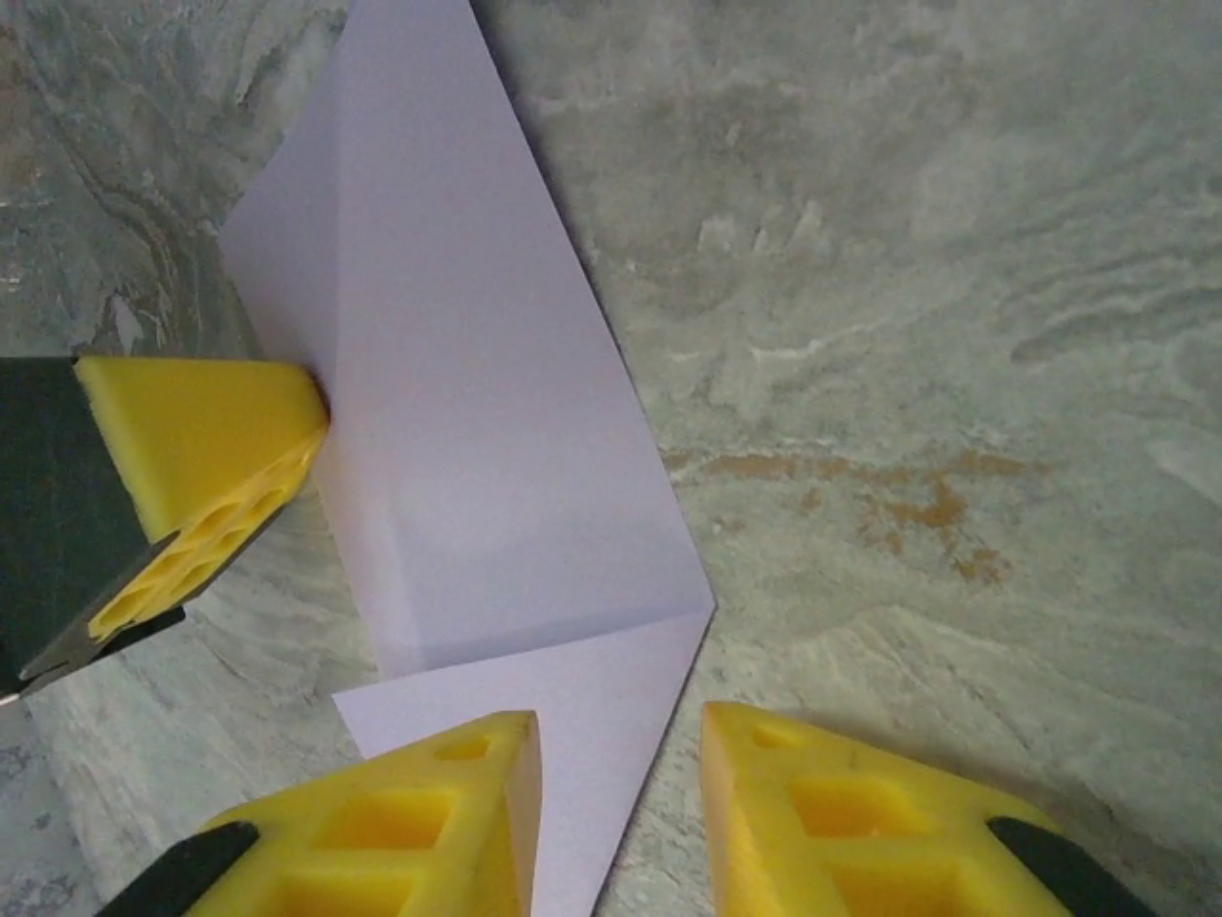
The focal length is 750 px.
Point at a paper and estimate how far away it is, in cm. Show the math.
Position in the image: (503, 511)
Edge pixels: (313, 95), (607, 862)
Span in the image = √((607 - 313)² + (862 - 95)²) = 821 px
Real span ≈ 14.8 cm
Depth = focal length × real span / span in the image = 750 × 14.8 / 821 = 13.5 cm
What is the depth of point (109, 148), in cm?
20.2
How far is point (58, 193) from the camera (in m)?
0.239
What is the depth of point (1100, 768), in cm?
7.5
